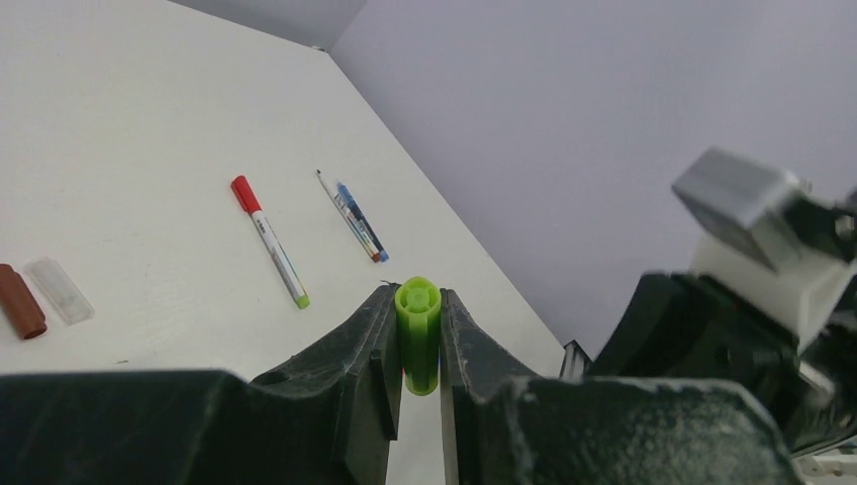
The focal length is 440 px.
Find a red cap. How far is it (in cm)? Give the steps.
Location: (242, 189)
Edges: (235, 177), (254, 211)
Apparent size = √((254 - 235)² + (211 - 177)²) = 39 px
Actual size ≈ 3.7 cm
Distance = focal length × actual size / apparent size = 440 × 3.7 / 39 = 41.7 cm
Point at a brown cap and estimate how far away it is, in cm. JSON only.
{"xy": [22, 308], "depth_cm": 22.1}
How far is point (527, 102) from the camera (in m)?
0.73
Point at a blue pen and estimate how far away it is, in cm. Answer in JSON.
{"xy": [341, 186], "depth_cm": 53.8}
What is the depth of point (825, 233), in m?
0.15
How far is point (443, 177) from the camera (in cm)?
80.4
